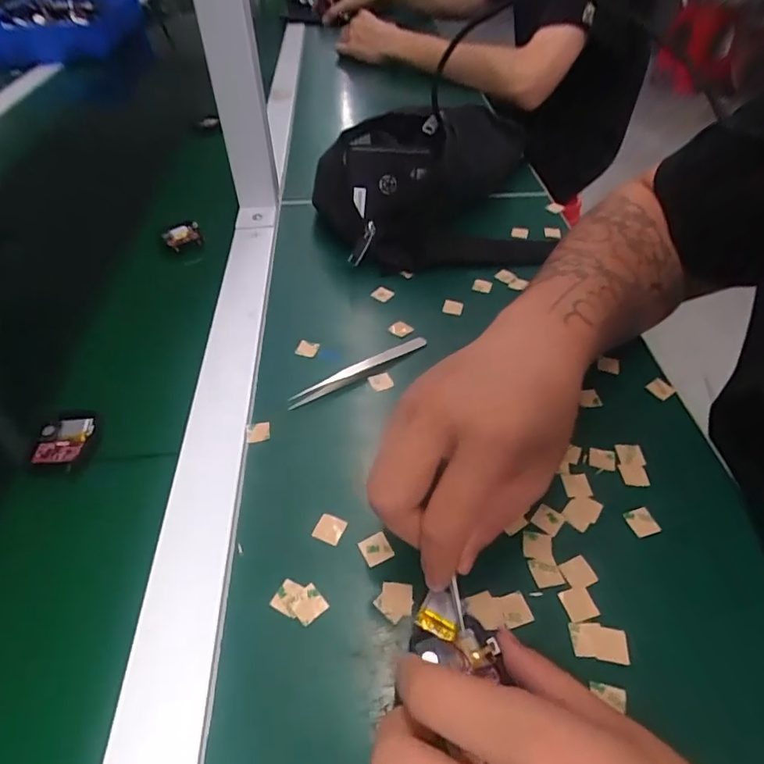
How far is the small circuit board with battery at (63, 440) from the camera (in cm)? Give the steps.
Opposite edges: (31, 463), (95, 416)
Real size: about 5.1 cm
Size in pixels = sqrt((95 - 31)^2 + (463 - 416)^2) = 79 px
Focal length: about 510 px
Depth = focal length * real size / size in pixels = 510 * 5.1 / 79 = 32.9 cm
